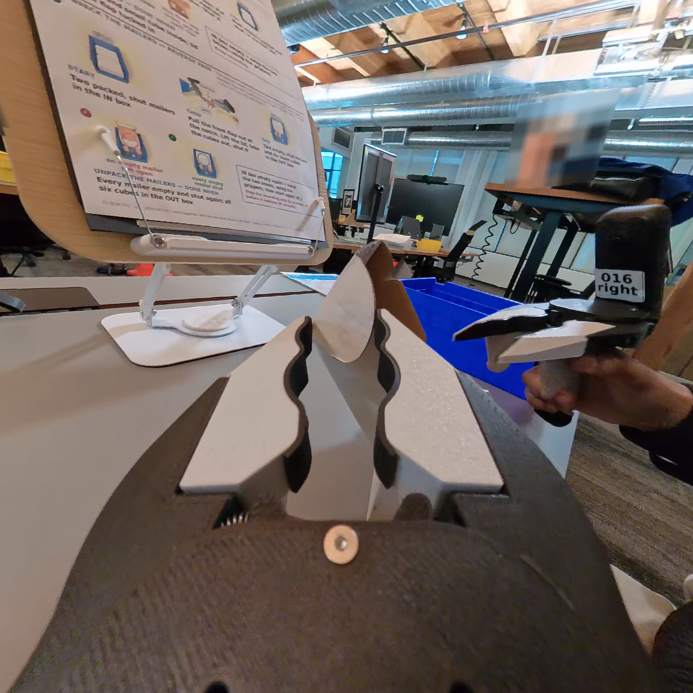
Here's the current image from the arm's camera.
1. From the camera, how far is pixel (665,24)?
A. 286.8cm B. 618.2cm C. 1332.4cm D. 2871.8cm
A
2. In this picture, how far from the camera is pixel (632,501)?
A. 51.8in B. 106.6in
A
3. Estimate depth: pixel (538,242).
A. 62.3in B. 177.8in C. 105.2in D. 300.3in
A
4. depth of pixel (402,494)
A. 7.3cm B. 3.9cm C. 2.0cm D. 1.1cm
A
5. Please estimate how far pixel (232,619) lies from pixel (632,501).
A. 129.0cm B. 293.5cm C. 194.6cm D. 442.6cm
C
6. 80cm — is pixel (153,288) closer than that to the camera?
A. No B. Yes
B
